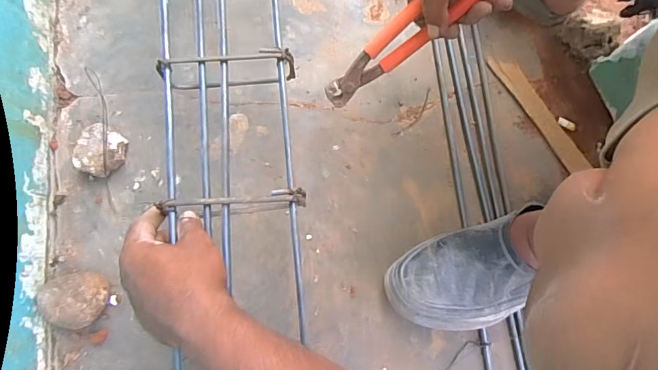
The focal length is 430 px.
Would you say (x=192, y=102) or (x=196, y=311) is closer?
(x=196, y=311)

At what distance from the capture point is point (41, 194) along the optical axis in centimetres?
54.1

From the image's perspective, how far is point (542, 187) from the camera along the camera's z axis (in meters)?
0.590

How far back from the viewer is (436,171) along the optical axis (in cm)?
59.4

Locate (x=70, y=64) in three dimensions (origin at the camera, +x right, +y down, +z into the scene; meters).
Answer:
(-0.358, -0.166, 0.602)

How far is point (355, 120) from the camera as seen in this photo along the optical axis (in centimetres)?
60.1

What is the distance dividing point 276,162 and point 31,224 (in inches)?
12.08

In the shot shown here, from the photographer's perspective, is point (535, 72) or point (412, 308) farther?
point (535, 72)

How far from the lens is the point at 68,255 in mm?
555

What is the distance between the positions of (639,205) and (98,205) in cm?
58.6

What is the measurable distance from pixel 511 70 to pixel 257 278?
452mm

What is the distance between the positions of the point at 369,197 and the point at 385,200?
2.1 cm

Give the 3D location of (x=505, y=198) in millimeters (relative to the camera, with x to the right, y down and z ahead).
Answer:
(236, 19, 583)

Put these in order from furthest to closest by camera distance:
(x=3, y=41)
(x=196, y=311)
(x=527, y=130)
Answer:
(x=527, y=130), (x=3, y=41), (x=196, y=311)

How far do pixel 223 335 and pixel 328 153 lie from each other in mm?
326

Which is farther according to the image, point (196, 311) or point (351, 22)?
point (351, 22)

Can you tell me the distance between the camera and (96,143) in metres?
0.548

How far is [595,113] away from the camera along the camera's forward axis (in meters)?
0.610

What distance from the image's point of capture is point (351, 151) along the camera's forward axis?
594 mm

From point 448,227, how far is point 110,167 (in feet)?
1.469

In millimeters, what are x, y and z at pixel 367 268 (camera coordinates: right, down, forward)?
(50, 109, 563)

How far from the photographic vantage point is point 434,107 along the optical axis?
0.607 m

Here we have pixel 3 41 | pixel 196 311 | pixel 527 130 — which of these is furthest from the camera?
pixel 527 130
